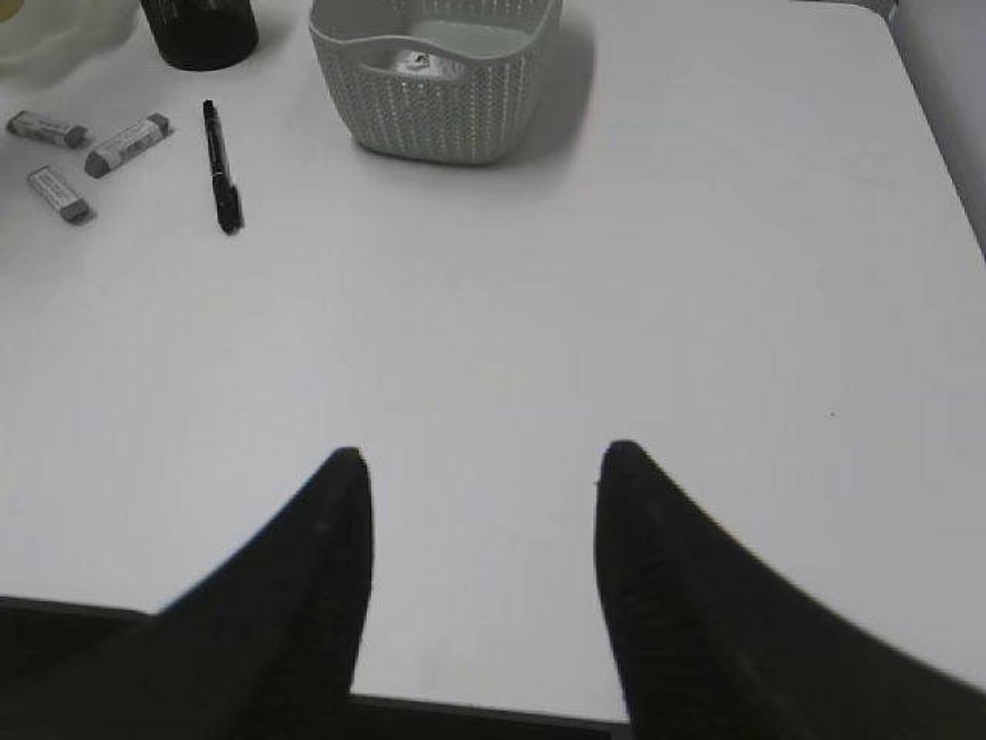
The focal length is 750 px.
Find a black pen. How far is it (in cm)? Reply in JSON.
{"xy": [227, 196], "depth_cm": 48.7}
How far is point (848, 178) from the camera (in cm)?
50.3
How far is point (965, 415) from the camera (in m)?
0.39
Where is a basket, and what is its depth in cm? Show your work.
Position in the image: (436, 80)
Edges: (327, 82), (544, 82)
Size in pixels = 544 − 327 = 217 px
Physical size ≈ 13.8 cm
Distance from the camera = focal length × physical size / size in pixels = 750 × 13.8 / 217 = 47.7 cm
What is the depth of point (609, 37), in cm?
60.7
